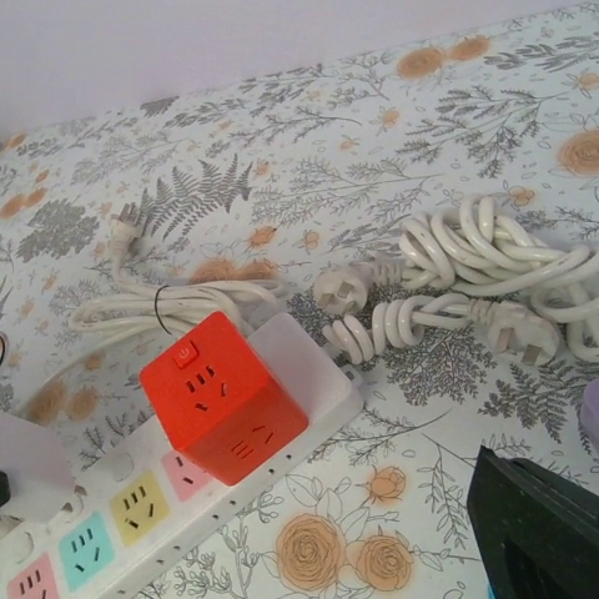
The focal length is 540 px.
Work out how the tool tip must move in its own frame to touch the white power strip at (154, 506). -> left by 2.0 in, down by 6.7 in, forward by 6.3 in
How far are the gripper fingertips from the red adapter plug at (231, 417)? -> 6.4 in
